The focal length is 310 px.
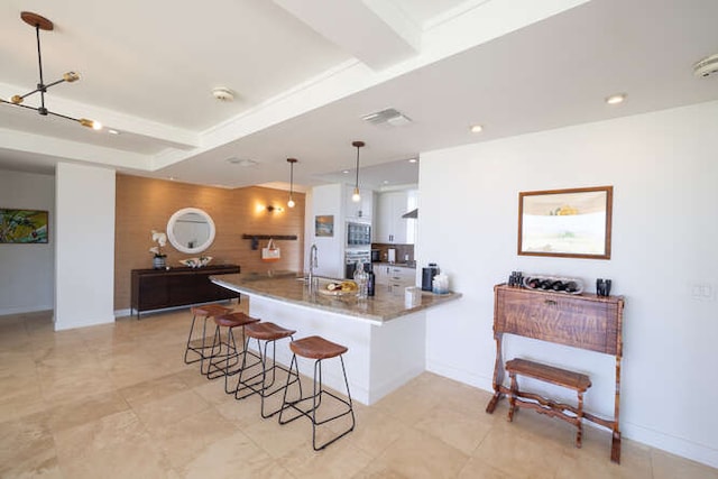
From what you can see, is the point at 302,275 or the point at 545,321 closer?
the point at 545,321

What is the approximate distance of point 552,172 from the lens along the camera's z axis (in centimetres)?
278

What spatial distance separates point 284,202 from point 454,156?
17.4ft

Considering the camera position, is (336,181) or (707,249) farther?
(336,181)

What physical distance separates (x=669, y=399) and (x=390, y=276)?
4290 mm

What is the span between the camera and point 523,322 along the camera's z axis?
260 cm

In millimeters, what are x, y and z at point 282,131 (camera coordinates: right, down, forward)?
(-733, -1027, 2971)

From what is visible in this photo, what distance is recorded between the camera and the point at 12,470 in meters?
1.93

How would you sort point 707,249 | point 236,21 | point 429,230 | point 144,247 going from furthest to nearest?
point 144,247
point 429,230
point 707,249
point 236,21

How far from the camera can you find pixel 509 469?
6.68 feet

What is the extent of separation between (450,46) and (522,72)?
0.49 m

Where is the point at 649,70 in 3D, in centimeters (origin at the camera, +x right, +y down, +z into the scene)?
(166, -97, 179)

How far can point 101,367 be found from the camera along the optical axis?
3.42 metres

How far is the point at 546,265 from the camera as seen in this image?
2.80 metres

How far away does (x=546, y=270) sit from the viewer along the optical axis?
2.80m

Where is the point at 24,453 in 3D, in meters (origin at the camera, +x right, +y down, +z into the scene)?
(-2.23, 1.43, 2.07)

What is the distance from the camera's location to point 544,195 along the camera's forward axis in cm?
281

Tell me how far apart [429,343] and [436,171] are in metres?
1.94

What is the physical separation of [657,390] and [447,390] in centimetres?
160

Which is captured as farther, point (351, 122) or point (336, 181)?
point (336, 181)

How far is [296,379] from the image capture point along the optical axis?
3.15 metres

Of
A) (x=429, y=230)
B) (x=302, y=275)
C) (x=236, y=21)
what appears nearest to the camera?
(x=236, y=21)

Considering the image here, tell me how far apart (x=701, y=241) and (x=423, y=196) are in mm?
2242
